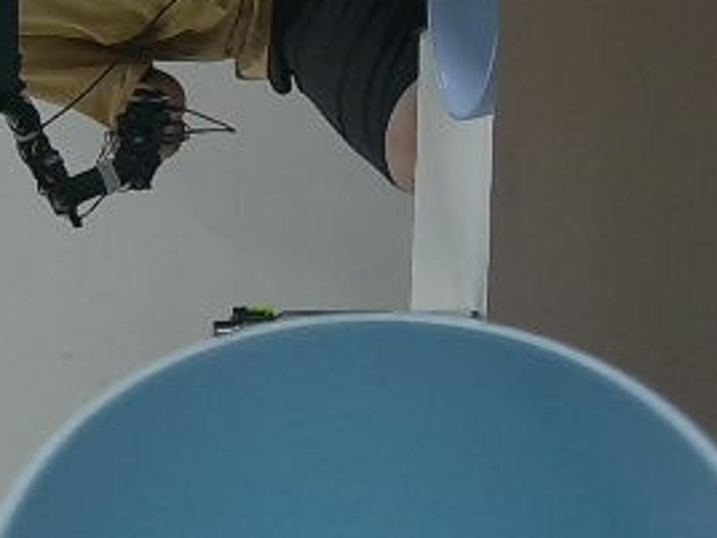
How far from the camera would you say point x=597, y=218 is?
I'd say 20.8 in.
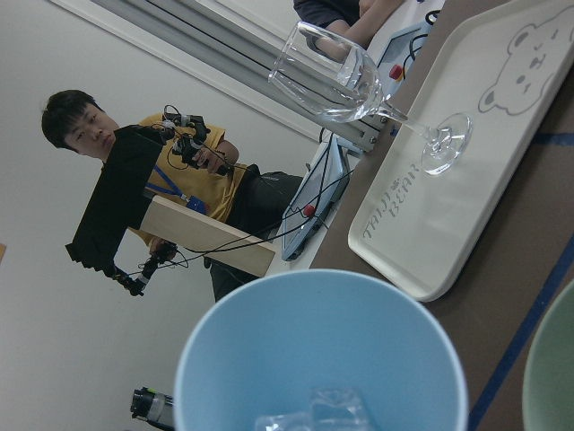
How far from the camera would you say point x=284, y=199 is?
I'd say 56.2 in.
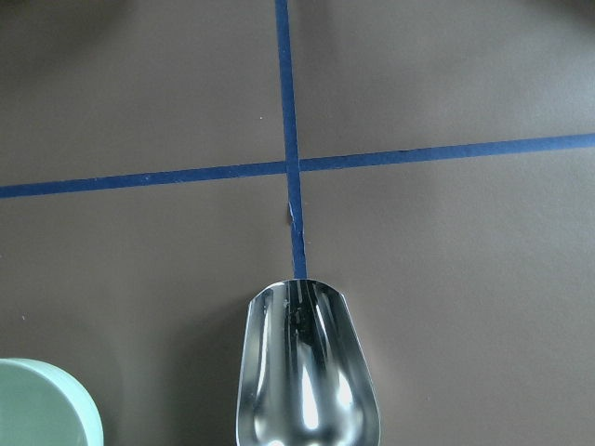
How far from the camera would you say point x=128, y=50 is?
I'd say 14.2 in.
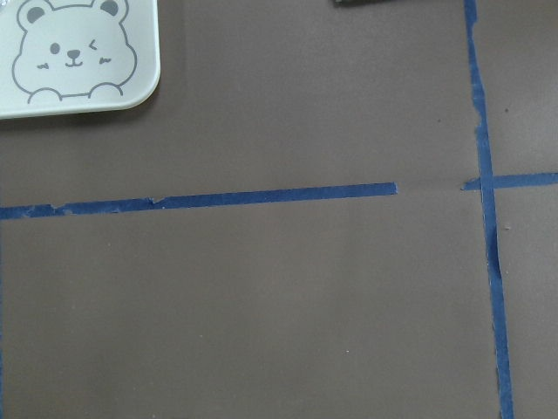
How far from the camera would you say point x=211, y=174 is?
I'd say 12.8 in.
